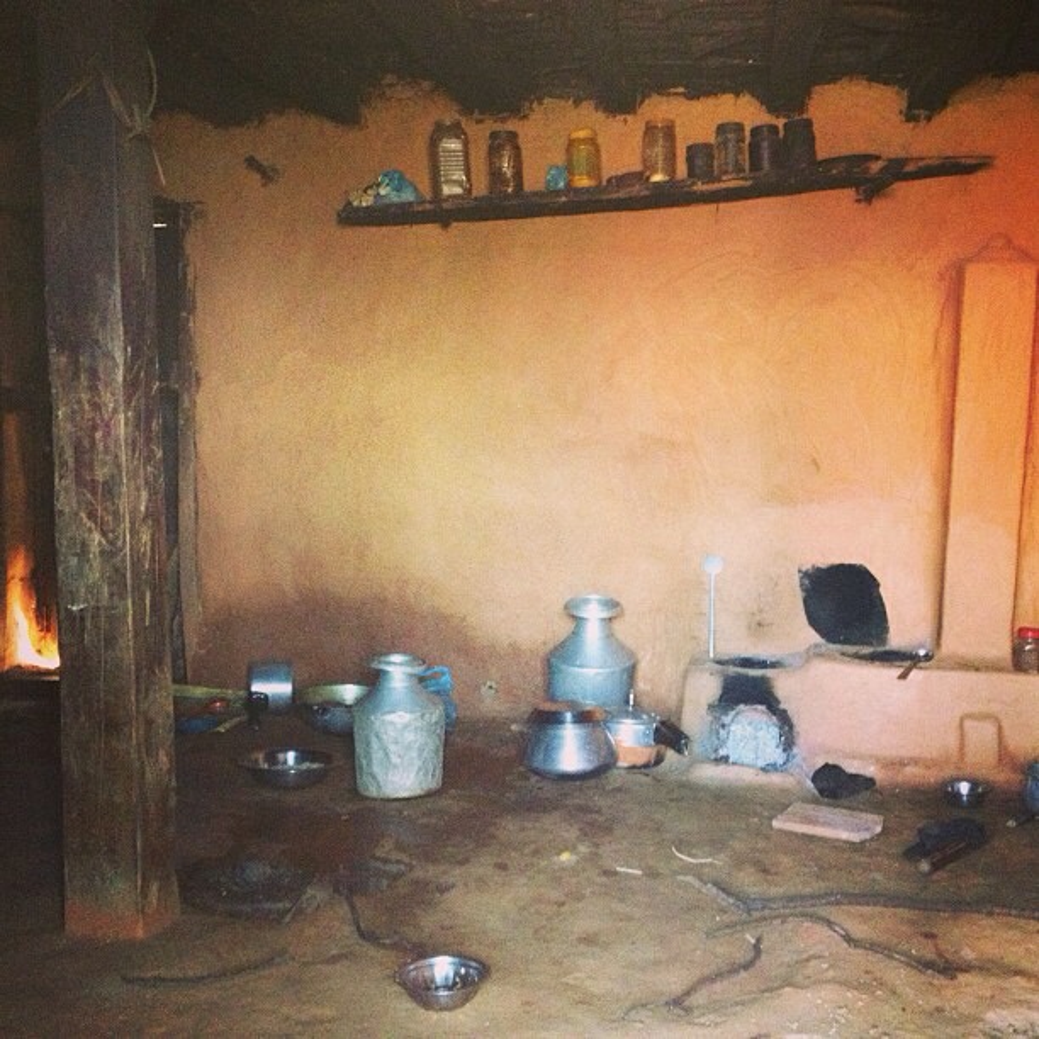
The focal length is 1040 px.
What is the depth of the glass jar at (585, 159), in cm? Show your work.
Edge pixels: (581, 129), (585, 189)
Physical size ≈ 32.5 cm
Size in the image = √((585 - 581)² + (189 - 129)²) = 60 px
Depth = focal length · physical size / size in the image = 1040 · 32.5 / 60 = 563.3 cm
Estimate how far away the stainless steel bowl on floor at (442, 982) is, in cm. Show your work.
Edge pixels: (395, 976), (489, 976)
Physical size ≈ 29.1 cm
Size in the image = 489 - 395 = 94 px
Depth = focal length · physical size / size in the image = 1040 · 29.1 / 94 = 322.0 cm
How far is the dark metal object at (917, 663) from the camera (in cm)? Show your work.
Edge pixels: (898, 677), (932, 650)
Physical size ≈ 21.6 cm
Size in the image = √((932 - 898)² + (677 - 650)²) = 43 px
Depth = focal length · physical size / size in the image = 1040 · 21.6 / 43 = 522.4 cm
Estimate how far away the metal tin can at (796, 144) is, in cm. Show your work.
Edge pixels: (797, 116), (799, 167)
Physical size ≈ 25.9 cm
Size in the image = √((799 - 797)² + (167 - 116)²) = 51 px
Depth = focal length · physical size / size in the image = 1040 · 25.9 / 51 = 528.2 cm
